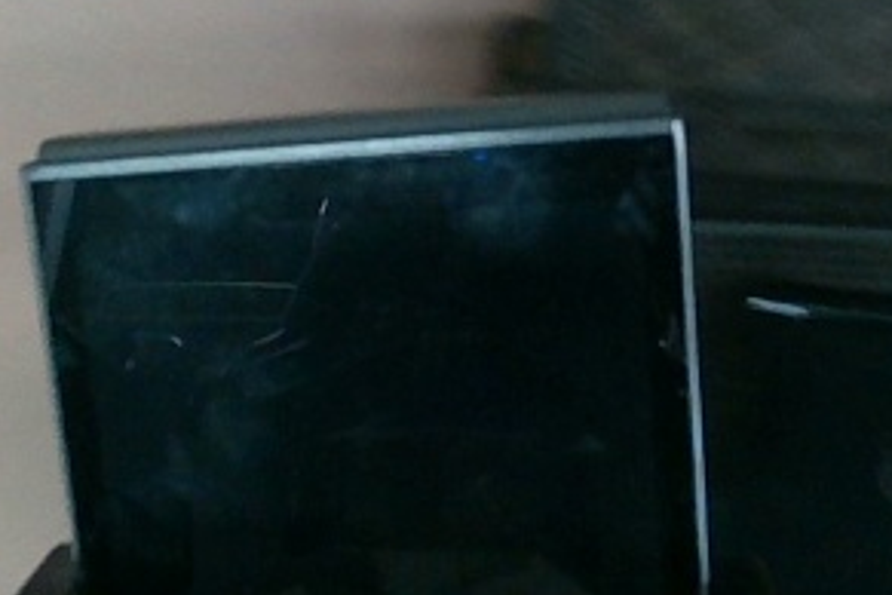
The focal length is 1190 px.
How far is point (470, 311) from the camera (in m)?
0.138
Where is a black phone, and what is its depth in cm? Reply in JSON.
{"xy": [375, 357], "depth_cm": 13.9}
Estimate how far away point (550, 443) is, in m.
0.141
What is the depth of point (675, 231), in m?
0.137
